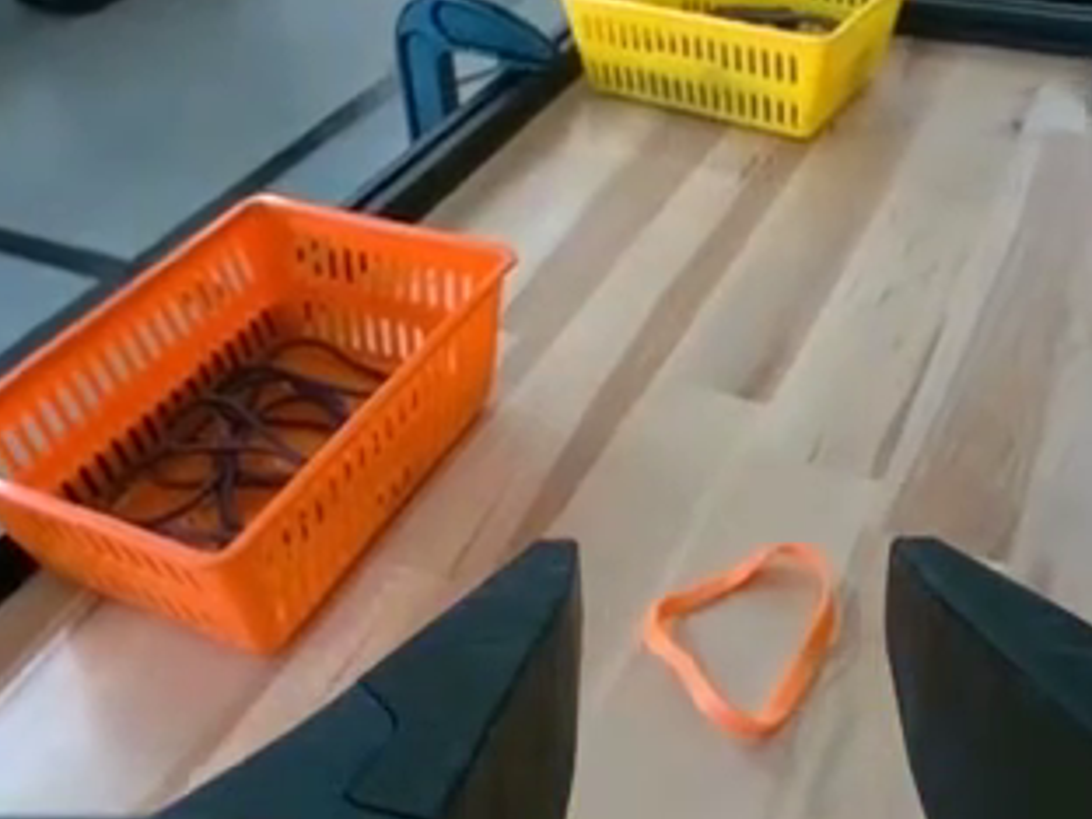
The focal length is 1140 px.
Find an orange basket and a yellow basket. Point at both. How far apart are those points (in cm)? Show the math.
Orange basket: pixel (369, 285), depth: about 40.1 cm
Yellow basket: pixel (719, 68), depth: about 53.7 cm
Difference across the image: about 17.6 cm
Depth difference = 53.7 - 40.1 = 13.6 cm
Total distance = sqrt(difference across the image^2 + depth difference^2) = sqrt(17.6^2 + 13.6^2) = 22.2 cm
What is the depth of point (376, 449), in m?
0.330
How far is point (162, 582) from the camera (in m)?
0.297
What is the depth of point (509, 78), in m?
0.569
